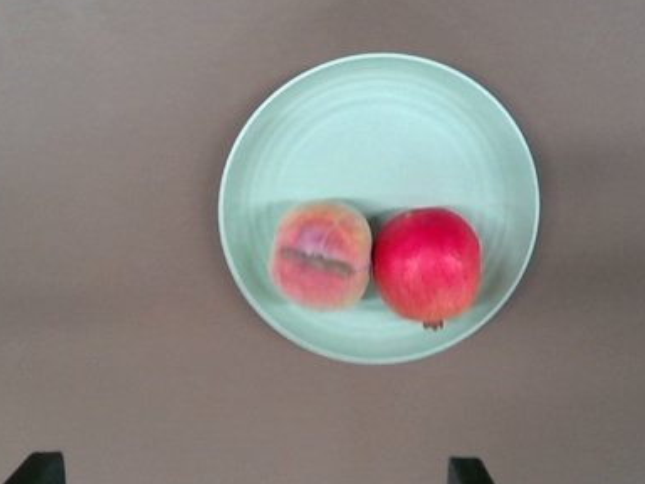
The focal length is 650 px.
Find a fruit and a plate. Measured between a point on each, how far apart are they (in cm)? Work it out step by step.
Fruit: at (425, 257), depth ≈ 42.0 cm
Plate: at (388, 135), depth ≈ 45.9 cm
Gap in the image plane ≈ 8.7 cm
Depth gap = 45.9 − 42.0 = 3.9 cm
Total distance = √(gap in the image plane² + depth gap²) = √(8.7² + 3.9²) = 9.5 cm
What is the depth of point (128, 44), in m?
0.458
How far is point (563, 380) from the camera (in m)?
0.504
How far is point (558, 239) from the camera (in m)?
0.477
